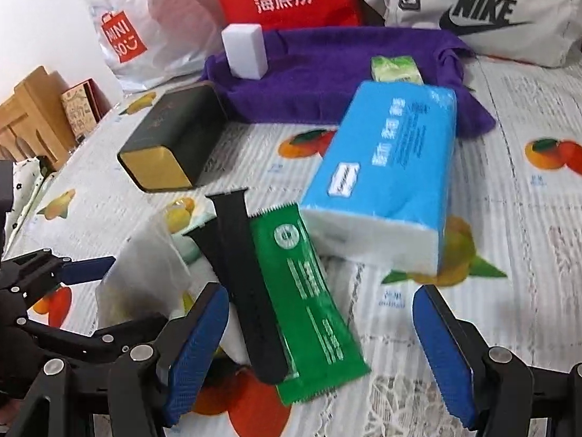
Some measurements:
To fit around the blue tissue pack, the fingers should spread 8.5 centimeters.
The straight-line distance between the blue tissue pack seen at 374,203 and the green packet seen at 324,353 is 9.4 centimeters.
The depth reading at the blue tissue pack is 18.8 centimeters.
